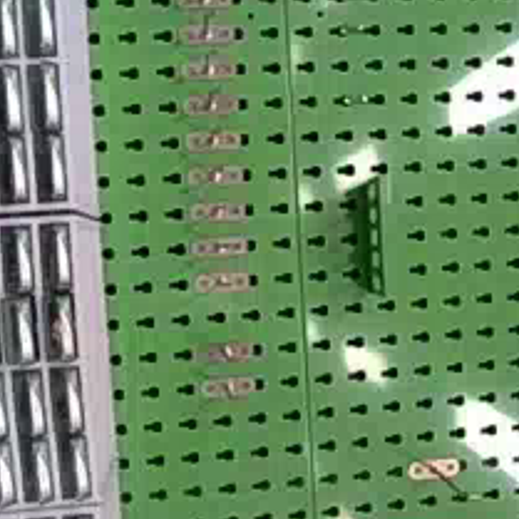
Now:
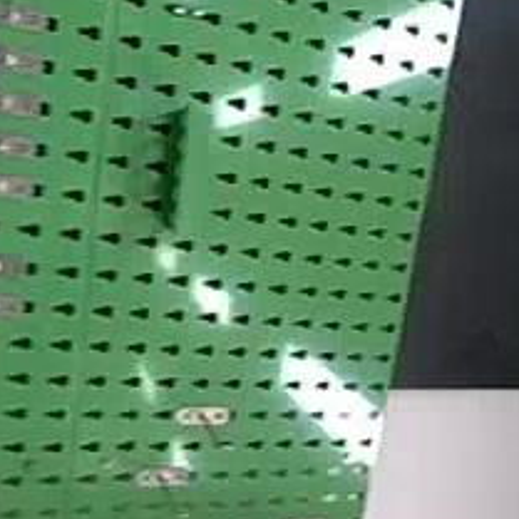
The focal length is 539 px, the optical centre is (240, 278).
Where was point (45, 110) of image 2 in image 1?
[250, 211]
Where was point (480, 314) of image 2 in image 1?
out of view
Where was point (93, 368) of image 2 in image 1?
[322, 434]
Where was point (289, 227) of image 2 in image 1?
[484, 270]
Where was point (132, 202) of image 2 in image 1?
[334, 274]
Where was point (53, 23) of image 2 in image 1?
[244, 138]
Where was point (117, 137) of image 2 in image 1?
[312, 220]
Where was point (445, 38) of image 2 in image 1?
out of view
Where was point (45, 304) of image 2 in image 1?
[273, 379]
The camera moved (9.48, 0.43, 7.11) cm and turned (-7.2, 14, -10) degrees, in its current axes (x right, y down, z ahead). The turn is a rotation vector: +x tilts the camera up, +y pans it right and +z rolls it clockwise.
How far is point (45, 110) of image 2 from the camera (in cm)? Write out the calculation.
Match in image 1: (250, 211)
Lens distortion: small
With the camera's turn undone = (250, 211) rotated by (7.2, -14, 10) degrees = (134, 129)
Shift in x = 134 − 45 = 89 px
Pixels from centre = 134 − 240 = -106 px
Depth = (focal length × move right − pixels from centre × move ahead) ÷ shift = (539 × 9.48 − (-106) × 7.11) ÷ 89 = (5109.72 − (-753.66)) ÷ 89 = 5863.38 ÷ 89 = 65.9 cm
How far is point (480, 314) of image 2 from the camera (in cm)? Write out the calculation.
Match in image 1: out of view, so can't triangulate
Estimated depth ≈ 100.3 cm
